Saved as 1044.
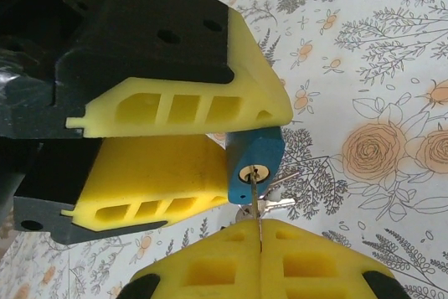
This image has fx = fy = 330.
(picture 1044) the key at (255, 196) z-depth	12 centimeters
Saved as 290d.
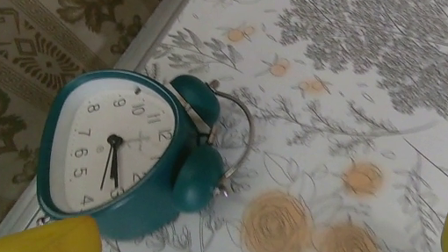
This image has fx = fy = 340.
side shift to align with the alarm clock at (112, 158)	left 8 centimeters
